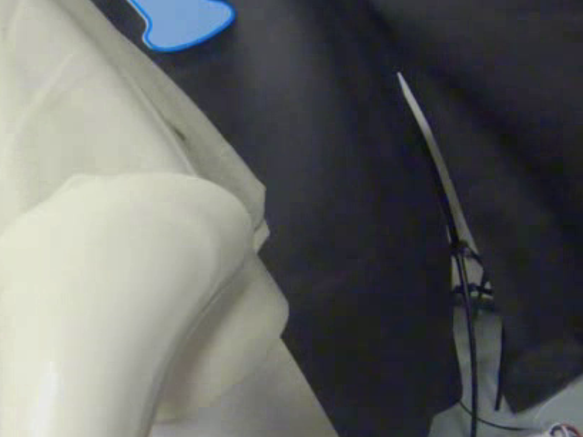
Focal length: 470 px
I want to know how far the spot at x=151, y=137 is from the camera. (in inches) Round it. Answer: 8
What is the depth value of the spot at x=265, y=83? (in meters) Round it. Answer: 0.61
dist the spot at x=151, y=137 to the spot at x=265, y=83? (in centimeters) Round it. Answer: 45
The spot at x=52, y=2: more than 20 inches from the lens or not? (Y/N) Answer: N
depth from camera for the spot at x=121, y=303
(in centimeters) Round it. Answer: 11
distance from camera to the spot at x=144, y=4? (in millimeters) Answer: 550
